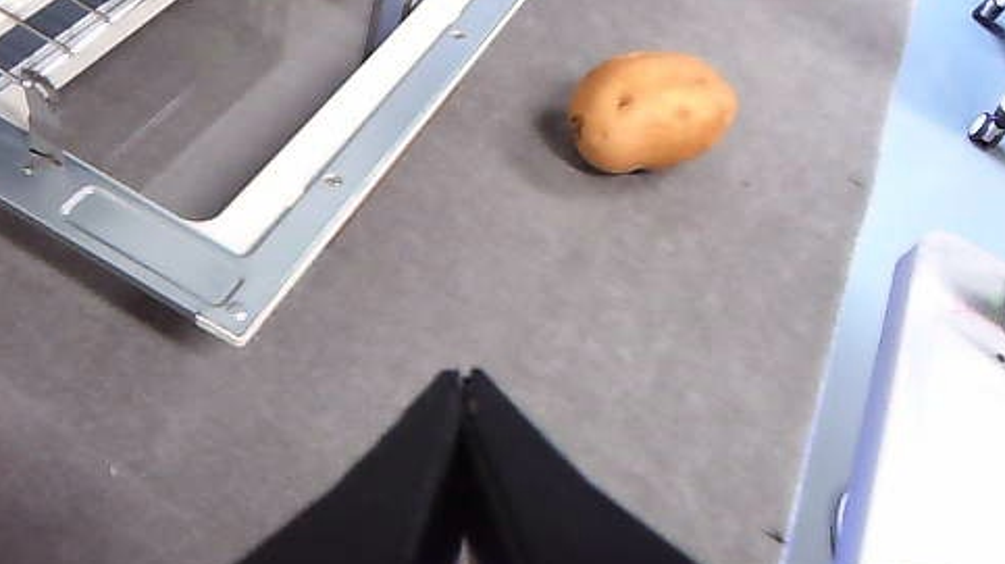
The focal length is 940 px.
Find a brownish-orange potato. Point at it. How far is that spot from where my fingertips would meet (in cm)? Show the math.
Where the fingertips would meet: pixel (468, 438), depth: about 12.3 cm
Brownish-orange potato: pixel (650, 107), depth: about 47.7 cm
Ahead = object depth - fingertip depth = 47.7 - 12.3 = 35.4 cm
Right of the fingertips: about 9.4 cm
Down from the fingertips: about -8.2 cm
Distance = sqrt(ahead^2 + right^2 + down^2) = sqrt(35.4^2 + 9.4^2 + (-8.2)^2) = 37.5 cm
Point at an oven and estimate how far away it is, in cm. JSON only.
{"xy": [179, 84], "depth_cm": 46.4}
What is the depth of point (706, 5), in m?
0.638
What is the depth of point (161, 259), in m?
0.352
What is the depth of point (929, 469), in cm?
45.5
